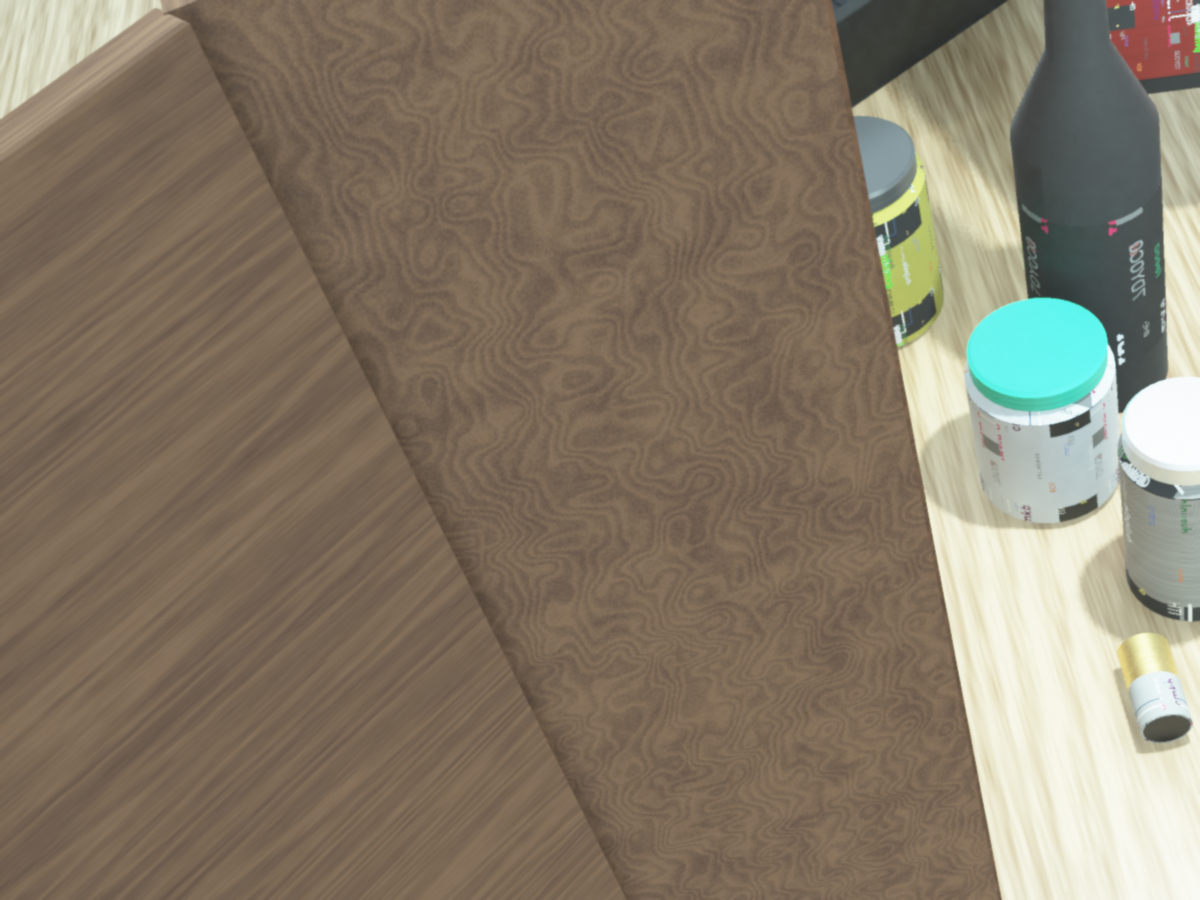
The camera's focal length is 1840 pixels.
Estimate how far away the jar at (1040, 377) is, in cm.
102.7
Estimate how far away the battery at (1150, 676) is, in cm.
92.0
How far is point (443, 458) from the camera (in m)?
0.552
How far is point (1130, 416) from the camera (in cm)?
90.1
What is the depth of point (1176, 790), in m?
0.903
